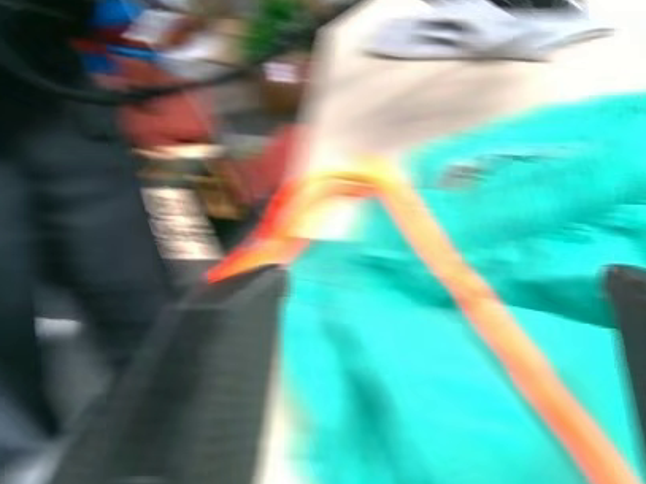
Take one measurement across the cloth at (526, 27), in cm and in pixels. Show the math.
Actual size: about 18.6 cm
Opposite edges: (383, 26), (608, 29)
Size in the image = sqrt((608 - 383)^2 + (29 - 26)^2) = 225 px
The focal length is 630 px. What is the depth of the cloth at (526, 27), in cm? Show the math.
Distance = focal length * actual size / size in the image = 630 * 18.6 / 225 = 52.1 cm
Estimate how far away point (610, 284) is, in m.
0.106
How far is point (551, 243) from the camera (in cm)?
22.4
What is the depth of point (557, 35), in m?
0.484
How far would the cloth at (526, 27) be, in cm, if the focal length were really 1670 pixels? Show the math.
Distance = focal length * actual size / size in the image = 1670 * 18.6 / 225 = 138.1 cm
